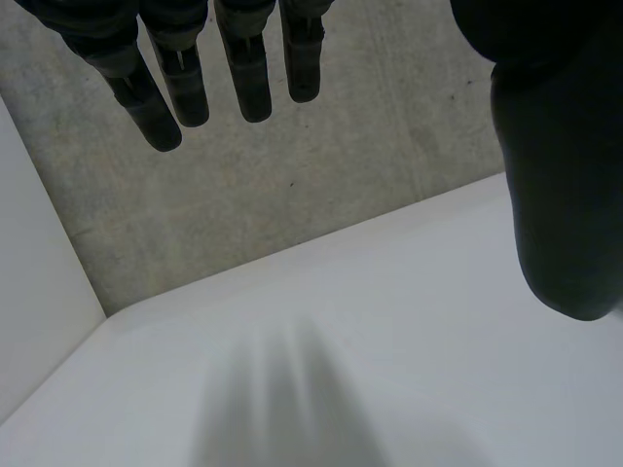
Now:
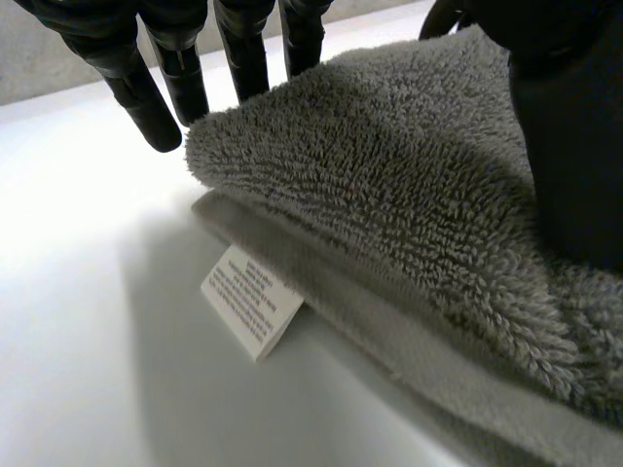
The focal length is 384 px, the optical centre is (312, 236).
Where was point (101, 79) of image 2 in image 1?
[284, 209]
